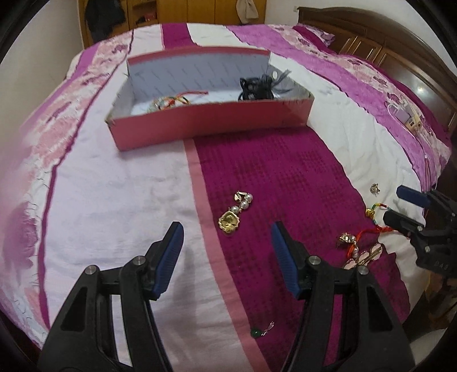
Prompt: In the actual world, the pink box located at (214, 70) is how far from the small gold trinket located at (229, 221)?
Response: Approximately 27.9 centimetres.

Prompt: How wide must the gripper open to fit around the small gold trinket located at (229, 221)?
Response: Approximately 1.8 centimetres.

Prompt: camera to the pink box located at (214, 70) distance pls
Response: Approximately 28.1 centimetres.

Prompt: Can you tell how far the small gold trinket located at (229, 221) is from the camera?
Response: Approximately 14.6 centimetres.

